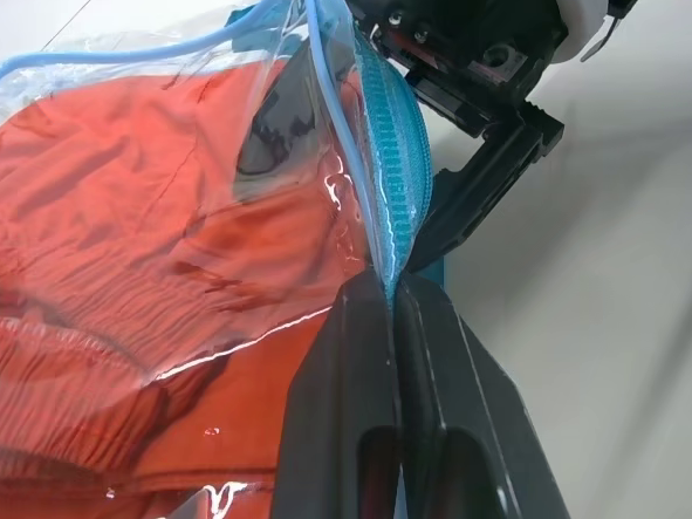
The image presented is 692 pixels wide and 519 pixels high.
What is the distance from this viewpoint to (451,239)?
5.73 inches

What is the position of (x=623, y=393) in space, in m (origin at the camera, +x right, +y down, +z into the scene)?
(0.090, 0.043, 0.147)

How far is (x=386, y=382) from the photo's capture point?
0.063 meters

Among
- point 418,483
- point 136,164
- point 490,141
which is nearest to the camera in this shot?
point 418,483

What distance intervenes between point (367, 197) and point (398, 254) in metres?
0.018

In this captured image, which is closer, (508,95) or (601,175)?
(508,95)

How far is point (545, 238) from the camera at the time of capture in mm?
179

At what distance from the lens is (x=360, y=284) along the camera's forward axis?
81 millimetres

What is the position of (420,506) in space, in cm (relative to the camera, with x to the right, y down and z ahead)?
(1.0, 3.4, 6.3)

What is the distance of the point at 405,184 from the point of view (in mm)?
99

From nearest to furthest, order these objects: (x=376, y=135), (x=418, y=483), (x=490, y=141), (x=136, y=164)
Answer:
(x=418, y=483)
(x=376, y=135)
(x=490, y=141)
(x=136, y=164)

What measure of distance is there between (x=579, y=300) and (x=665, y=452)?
5.4 centimetres

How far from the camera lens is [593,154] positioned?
20.0cm

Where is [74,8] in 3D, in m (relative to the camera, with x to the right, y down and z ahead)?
(-0.222, -0.206, 0.377)

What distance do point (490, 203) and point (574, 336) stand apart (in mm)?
57

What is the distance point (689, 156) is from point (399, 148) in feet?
0.537

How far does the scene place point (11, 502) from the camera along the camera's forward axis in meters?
0.136

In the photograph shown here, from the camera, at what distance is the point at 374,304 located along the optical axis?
7.5cm

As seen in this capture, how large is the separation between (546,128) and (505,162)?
0.062 ft

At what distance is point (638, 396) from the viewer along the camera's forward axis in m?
0.145

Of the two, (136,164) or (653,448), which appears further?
(136,164)

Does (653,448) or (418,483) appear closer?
(418,483)
